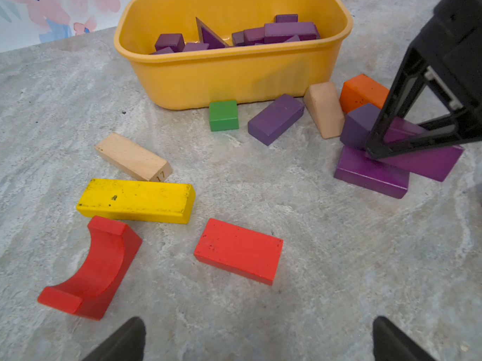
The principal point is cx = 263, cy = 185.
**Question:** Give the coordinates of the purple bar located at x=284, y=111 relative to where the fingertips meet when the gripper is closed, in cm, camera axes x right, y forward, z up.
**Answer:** 2.5, 15.3, 12.9

